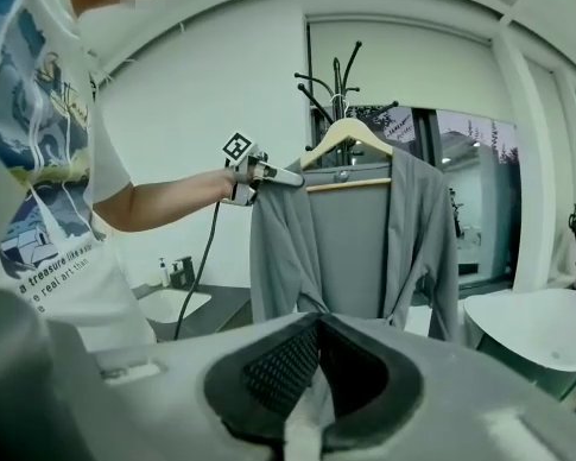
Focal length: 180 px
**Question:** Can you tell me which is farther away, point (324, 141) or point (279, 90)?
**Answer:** point (279, 90)

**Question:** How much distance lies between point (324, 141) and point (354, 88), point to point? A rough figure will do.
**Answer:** 481 mm

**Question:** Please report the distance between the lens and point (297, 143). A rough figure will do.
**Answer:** 778 mm

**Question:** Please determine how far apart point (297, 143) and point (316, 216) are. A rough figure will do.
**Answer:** 536 mm

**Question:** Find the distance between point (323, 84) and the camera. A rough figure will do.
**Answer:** 545 mm

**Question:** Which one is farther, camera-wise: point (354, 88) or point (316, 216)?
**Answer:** point (354, 88)

